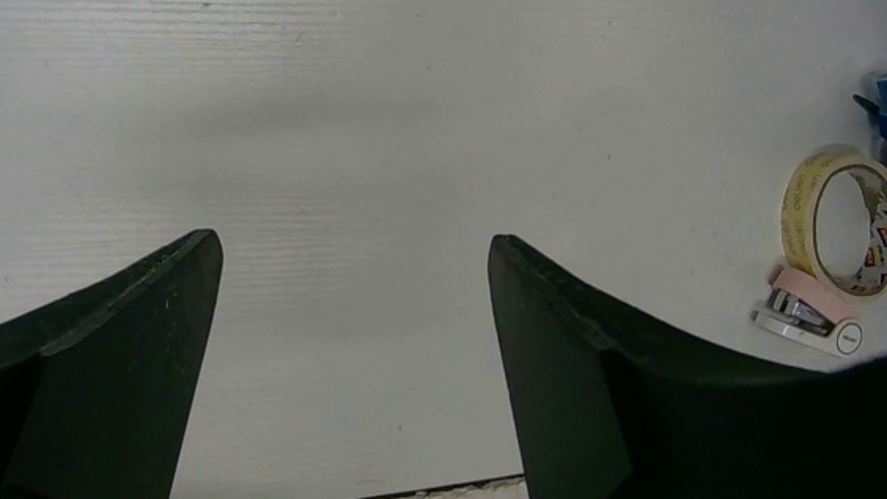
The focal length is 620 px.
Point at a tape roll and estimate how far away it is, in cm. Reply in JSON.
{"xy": [812, 178], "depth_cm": 37.1}
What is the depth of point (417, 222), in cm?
32.3
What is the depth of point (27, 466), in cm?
6.8
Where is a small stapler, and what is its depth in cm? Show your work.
Position in the image: (801, 312)
Endpoints: (771, 293), (861, 338)
Span in the image = √((861 − 771)² + (338 − 293)²) = 101 px
True span ≈ 6.2 cm
Distance = focal length × true span ÷ span in the image = 620 × 6.2 ÷ 101 = 38.1 cm
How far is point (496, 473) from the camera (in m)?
0.362
